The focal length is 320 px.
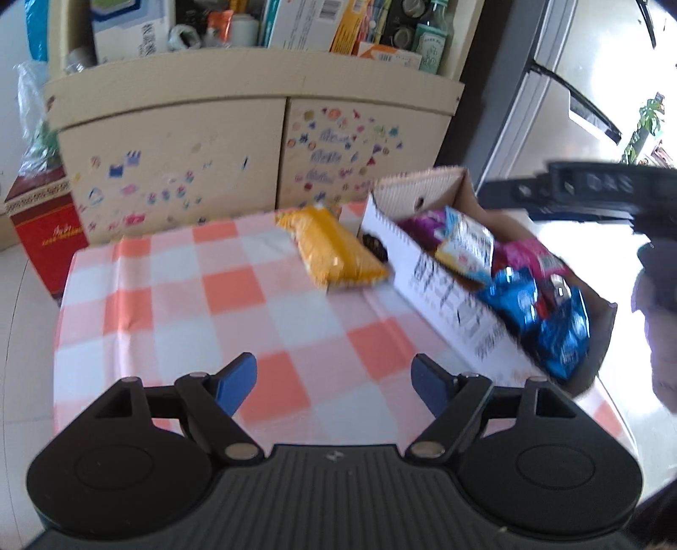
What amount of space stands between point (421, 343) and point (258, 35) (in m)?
0.372

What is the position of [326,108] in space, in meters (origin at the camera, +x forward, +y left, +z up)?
(0.336, 0.010, 0.210)

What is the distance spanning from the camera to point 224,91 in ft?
0.884

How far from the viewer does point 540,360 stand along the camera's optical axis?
229mm

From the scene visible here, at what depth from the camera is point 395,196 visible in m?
0.339

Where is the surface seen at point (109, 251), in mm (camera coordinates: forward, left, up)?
(307, 271, 39)

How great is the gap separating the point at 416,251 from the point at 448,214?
2.93 inches

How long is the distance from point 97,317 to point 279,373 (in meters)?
0.189

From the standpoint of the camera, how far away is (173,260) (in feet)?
1.031

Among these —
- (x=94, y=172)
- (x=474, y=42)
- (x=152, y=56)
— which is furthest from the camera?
(x=474, y=42)

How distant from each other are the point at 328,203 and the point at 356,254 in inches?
6.92

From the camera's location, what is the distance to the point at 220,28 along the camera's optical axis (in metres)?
0.235

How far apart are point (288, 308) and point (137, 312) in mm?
148

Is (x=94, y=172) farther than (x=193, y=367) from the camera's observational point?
Yes

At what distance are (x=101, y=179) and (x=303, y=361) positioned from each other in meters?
0.299

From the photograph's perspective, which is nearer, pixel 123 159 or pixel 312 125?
pixel 123 159

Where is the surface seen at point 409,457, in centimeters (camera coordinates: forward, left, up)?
(5.8, -1.6, -3.7)

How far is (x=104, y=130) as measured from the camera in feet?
0.760

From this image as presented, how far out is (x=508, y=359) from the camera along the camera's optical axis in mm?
234

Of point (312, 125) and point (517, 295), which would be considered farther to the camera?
point (312, 125)

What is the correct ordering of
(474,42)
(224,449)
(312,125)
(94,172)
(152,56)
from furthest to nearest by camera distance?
(474,42) → (312,125) → (94,172) → (152,56) → (224,449)

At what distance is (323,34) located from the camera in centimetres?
26.7

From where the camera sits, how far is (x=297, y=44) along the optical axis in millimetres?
270
